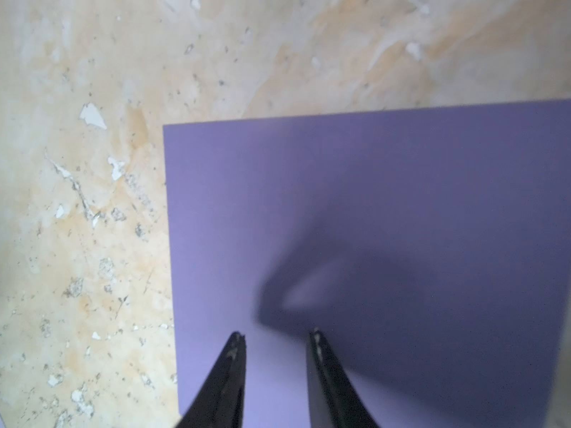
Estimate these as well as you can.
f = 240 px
### How far must the fingertips go to be at the purple paper sheet near (390, 229), in cm? Round it.
6

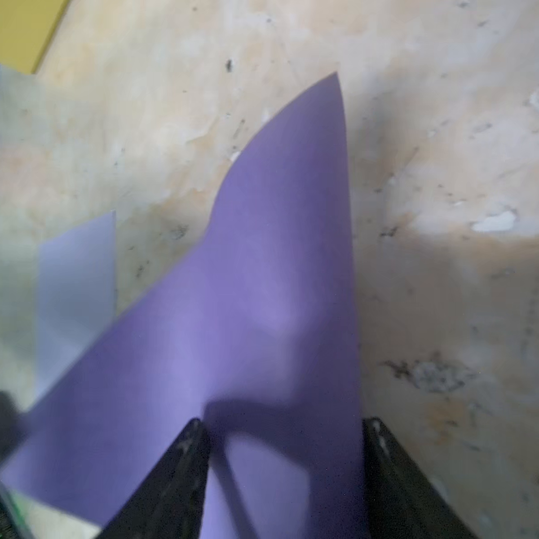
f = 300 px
### How far must the fingertips go to be at the purple paper sheet near (77, 293), in cm? Round it.
21

